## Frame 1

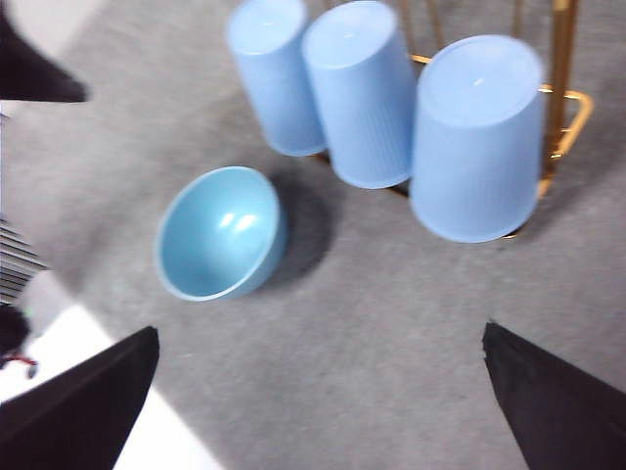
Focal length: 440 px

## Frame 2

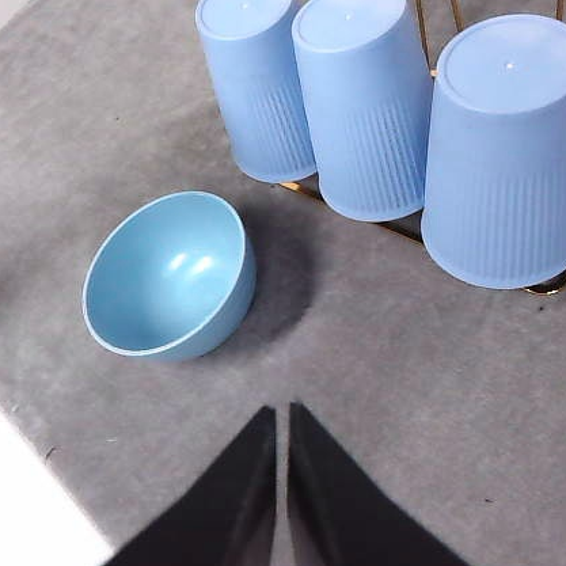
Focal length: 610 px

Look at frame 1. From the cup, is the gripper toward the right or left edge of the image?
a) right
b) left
b) left
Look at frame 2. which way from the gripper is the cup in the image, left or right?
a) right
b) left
a) right
